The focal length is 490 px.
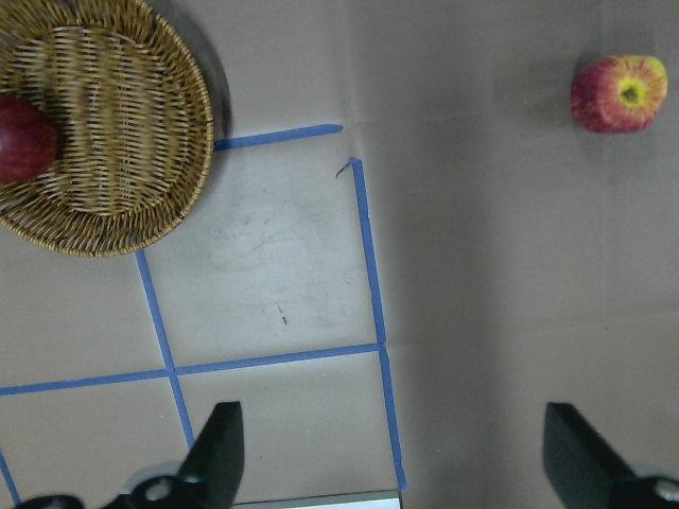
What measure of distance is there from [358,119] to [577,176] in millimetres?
225

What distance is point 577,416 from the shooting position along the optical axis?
0.440ft

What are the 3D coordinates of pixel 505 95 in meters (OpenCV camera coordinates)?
(0.154, -0.151, 0.468)

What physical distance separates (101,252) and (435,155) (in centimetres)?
34.0

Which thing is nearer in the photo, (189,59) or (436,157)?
(189,59)

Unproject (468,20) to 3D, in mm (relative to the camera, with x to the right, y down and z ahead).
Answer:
(115, -215, 452)

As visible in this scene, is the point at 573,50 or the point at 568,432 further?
the point at 573,50

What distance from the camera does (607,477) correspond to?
0.11 meters

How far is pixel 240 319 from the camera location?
20.89 inches

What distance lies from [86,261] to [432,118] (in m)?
0.39

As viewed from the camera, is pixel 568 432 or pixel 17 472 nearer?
pixel 568 432

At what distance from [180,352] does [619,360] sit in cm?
47.9

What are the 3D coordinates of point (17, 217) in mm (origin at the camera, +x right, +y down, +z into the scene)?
(-317, -35, 474)

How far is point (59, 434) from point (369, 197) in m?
0.45

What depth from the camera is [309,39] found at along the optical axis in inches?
18.06

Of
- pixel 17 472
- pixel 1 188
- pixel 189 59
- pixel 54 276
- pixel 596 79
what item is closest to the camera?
pixel 596 79

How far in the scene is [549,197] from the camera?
49.1cm

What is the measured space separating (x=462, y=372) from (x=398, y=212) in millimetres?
193

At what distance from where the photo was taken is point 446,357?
1.757 ft

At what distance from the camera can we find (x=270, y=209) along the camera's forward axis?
0.50 meters

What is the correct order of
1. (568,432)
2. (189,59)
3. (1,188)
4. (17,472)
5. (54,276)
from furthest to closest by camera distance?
(17,472) > (54,276) > (1,188) > (189,59) > (568,432)

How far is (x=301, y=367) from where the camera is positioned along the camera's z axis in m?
0.54

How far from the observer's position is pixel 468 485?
576 millimetres
